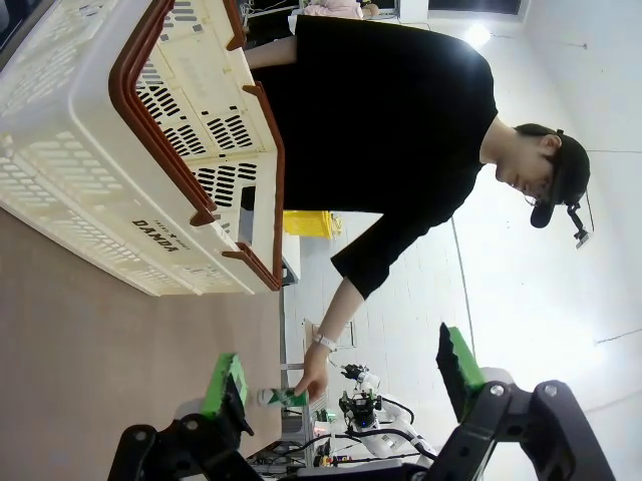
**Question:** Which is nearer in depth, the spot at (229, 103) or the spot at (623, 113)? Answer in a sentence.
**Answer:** The spot at (229, 103) is closest.

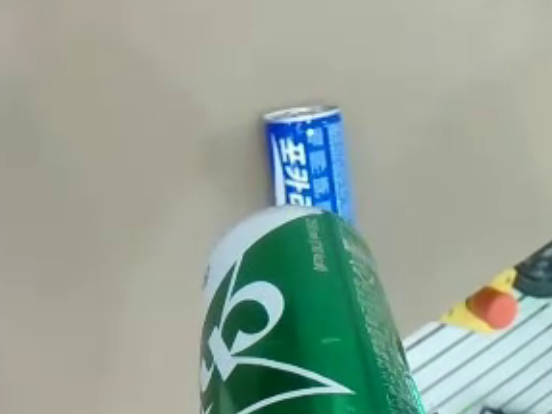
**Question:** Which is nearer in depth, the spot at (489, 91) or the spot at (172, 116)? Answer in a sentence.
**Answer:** The spot at (172, 116) is closest.

